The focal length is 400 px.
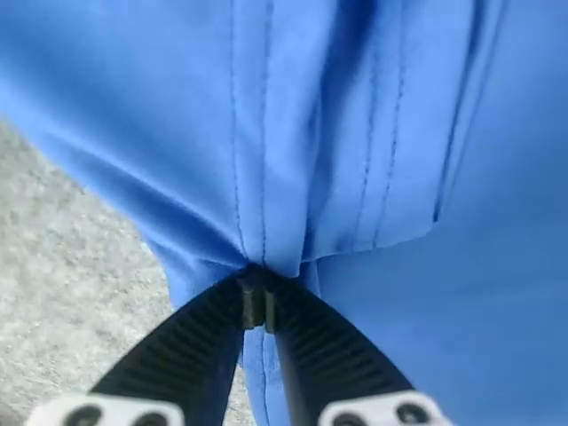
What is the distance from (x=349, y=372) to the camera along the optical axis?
87mm

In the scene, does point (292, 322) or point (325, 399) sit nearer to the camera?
point (325, 399)

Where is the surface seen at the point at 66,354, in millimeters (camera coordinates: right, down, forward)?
(-97, 60, 171)

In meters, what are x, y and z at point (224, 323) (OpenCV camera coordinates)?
(-0.017, 0.028, 0.104)

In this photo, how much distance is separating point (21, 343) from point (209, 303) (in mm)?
115

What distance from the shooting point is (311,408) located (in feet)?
0.257

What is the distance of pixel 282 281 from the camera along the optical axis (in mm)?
126

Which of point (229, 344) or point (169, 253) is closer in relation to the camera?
point (229, 344)

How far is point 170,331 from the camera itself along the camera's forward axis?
0.097 metres

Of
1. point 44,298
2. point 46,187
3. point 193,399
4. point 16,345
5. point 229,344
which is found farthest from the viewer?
point 16,345

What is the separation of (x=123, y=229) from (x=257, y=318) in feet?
0.163

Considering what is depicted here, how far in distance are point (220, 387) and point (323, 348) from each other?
0.025 metres

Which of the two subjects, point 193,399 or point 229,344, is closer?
point 193,399

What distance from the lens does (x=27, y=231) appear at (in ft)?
0.433

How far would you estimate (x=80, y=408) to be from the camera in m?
0.070

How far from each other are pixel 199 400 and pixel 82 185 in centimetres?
7.3

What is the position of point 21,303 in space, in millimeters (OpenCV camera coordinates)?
(-105, 35, 155)

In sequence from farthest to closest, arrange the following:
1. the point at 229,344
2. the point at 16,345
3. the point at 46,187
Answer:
the point at 16,345 → the point at 46,187 → the point at 229,344

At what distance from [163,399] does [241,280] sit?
0.159ft

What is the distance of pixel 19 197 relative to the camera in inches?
4.88

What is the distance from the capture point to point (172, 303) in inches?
5.78

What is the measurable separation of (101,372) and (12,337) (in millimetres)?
39

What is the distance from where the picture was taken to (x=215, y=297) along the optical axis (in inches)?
4.44
